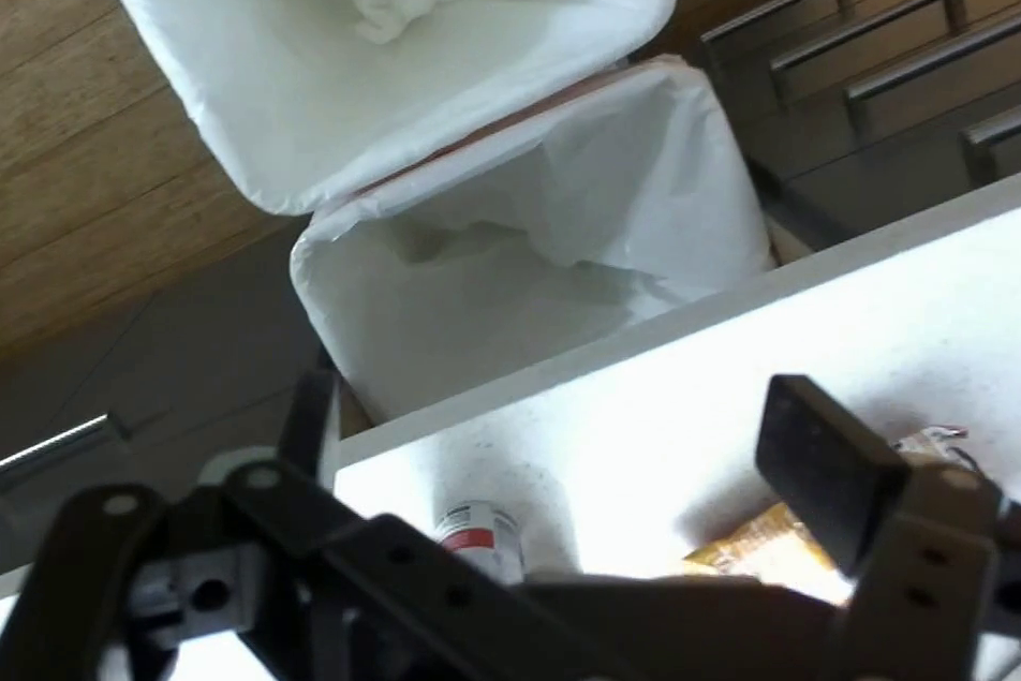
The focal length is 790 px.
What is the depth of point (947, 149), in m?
0.527
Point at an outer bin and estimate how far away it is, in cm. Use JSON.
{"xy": [284, 71], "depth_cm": 78.1}
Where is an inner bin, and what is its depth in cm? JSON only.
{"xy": [662, 160], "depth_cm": 63.8}
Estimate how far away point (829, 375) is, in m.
0.459
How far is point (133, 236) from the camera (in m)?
1.410
